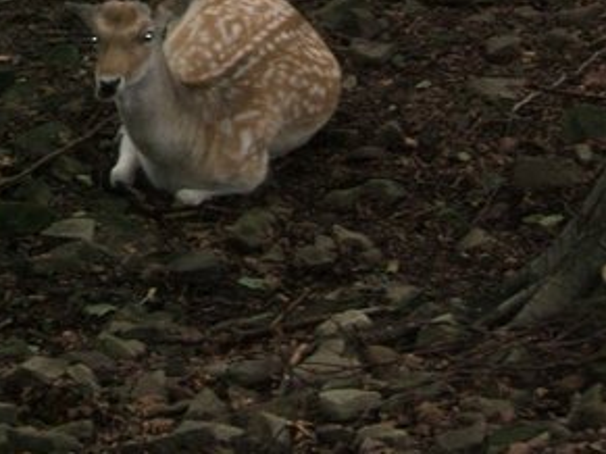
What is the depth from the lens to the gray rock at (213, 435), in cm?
487.5
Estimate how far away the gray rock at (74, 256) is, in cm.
679.7
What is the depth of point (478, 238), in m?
6.723
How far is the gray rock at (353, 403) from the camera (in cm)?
506.2
